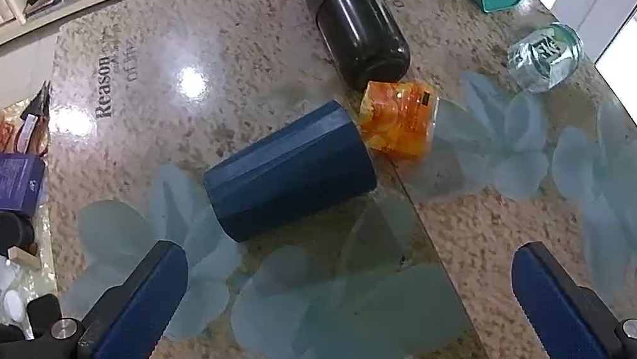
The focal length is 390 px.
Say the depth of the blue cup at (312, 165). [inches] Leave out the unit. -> 10.5
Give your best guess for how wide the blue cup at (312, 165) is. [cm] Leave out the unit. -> 6.5
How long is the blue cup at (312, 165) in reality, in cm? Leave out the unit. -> 11.4
